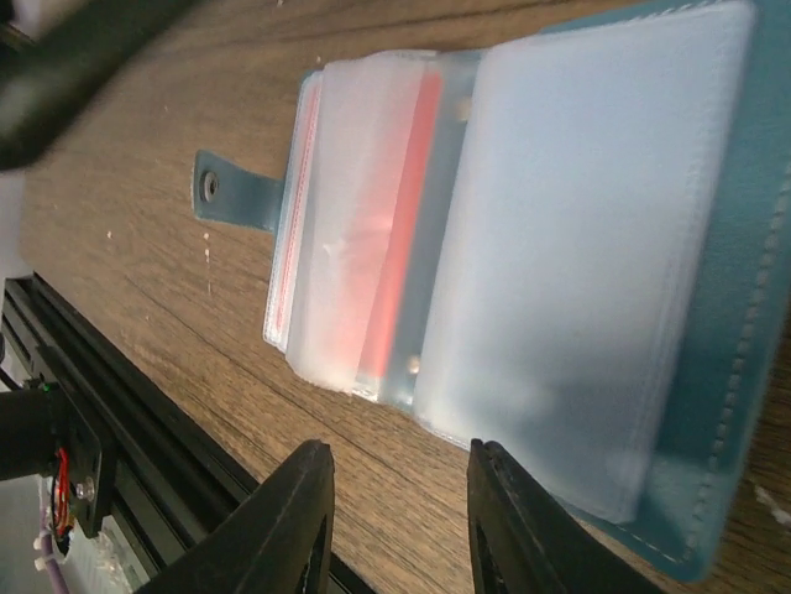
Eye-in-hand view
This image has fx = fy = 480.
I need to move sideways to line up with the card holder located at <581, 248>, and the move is 3.6 centimetres to the right.
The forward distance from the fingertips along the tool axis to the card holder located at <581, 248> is 2.1 centimetres.
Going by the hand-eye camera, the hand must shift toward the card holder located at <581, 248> up.
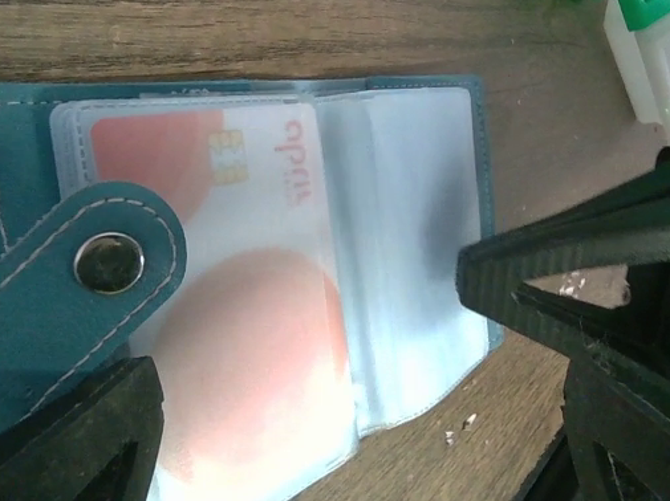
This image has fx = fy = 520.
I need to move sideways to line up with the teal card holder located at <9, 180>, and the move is 6.0 centimetres to the left.
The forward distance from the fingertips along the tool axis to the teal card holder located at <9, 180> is 0.9 centimetres.
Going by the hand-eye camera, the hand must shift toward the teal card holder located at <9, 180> up.
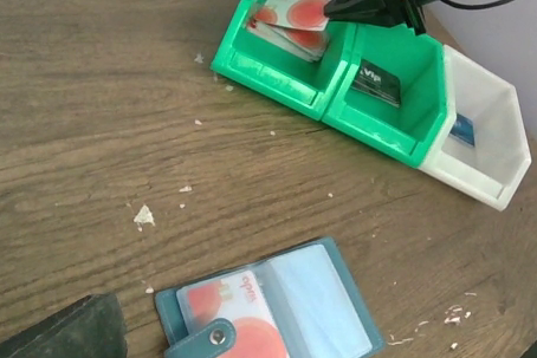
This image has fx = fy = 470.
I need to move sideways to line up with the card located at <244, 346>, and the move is 6.5 centimetres to the left.
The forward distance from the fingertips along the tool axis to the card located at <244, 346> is 16.2 centimetres.
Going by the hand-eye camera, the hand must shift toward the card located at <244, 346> down.
